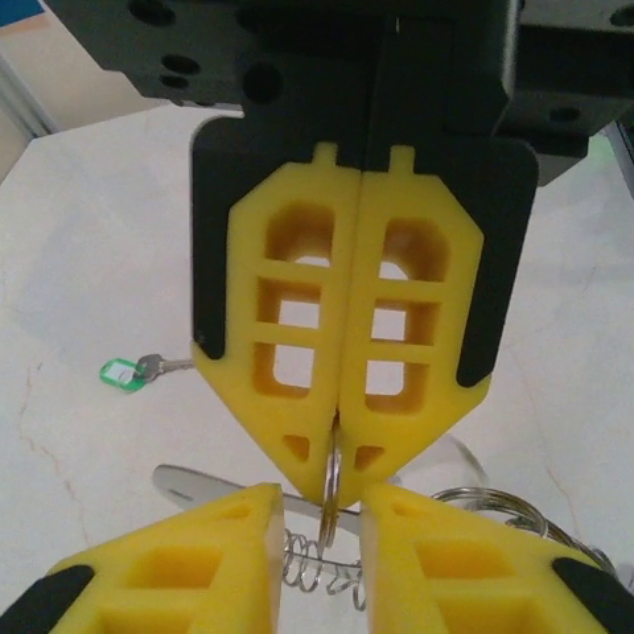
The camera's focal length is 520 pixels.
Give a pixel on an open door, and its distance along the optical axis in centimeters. not in the image
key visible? yep
